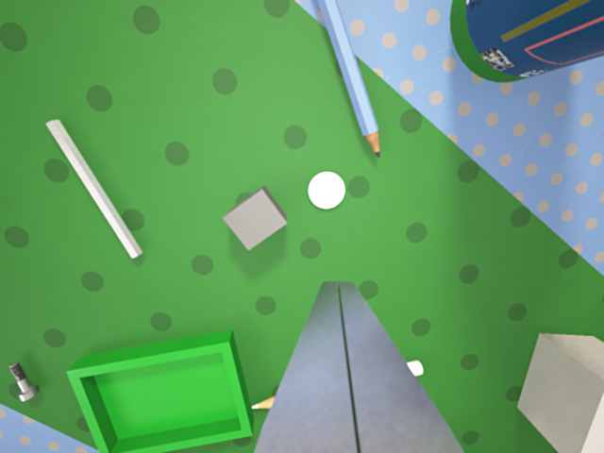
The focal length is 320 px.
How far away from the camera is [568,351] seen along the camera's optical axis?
193 millimetres

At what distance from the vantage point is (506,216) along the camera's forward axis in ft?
0.63

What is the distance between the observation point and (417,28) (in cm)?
16.4

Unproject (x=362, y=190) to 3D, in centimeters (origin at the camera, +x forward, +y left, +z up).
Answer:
(18.3, -3.5, 2.1)

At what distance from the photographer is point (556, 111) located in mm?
179

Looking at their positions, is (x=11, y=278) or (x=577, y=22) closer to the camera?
(x=577, y=22)

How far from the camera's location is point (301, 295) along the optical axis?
0.643 ft

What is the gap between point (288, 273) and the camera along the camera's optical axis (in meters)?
0.19

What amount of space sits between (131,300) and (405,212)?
0.17 m

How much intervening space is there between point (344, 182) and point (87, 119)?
141 millimetres

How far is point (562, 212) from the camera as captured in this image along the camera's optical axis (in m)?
0.19

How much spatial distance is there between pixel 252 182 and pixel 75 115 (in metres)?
0.10

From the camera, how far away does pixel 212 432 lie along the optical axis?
20.2cm

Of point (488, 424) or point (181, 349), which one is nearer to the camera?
point (181, 349)

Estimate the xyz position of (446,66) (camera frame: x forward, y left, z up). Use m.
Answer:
(0.170, -0.078, 0.086)

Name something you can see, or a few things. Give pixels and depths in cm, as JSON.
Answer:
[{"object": "coin", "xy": [327, 190], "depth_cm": 17.9}, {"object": "pencil", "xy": [350, 71], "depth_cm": 15.9}, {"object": "bolt", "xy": [23, 382], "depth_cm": 19.1}, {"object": "tray", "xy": [164, 394], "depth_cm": 20.3}, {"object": "block", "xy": [256, 217], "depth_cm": 16.2}]

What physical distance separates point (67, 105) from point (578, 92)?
0.908 ft

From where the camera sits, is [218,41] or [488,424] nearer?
[218,41]
